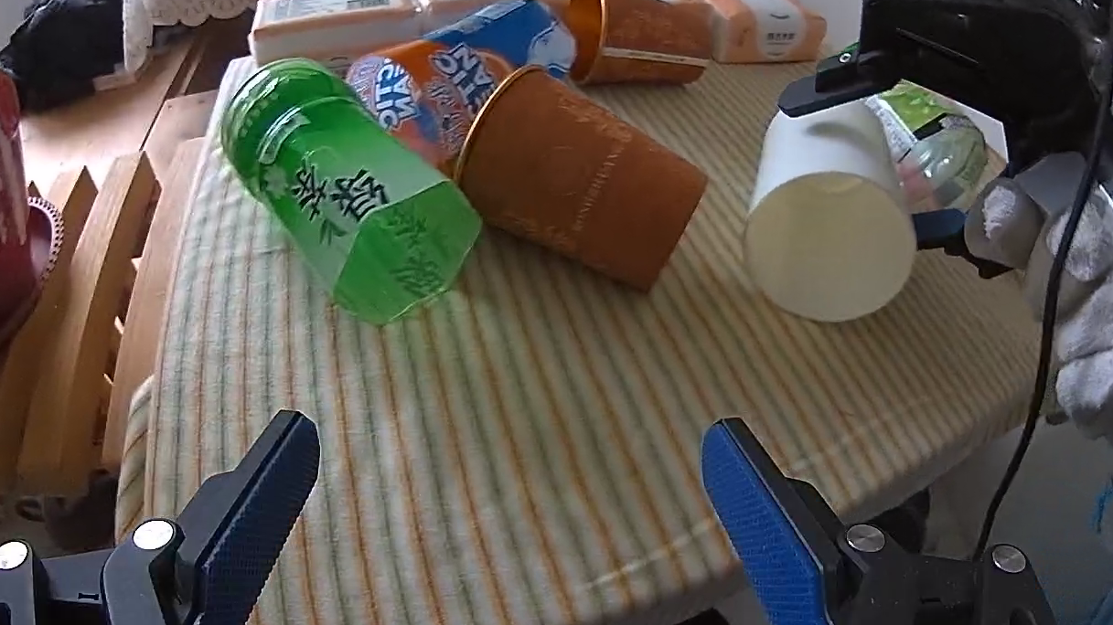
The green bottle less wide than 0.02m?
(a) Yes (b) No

(b)

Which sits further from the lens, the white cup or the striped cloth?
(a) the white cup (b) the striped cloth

(a)

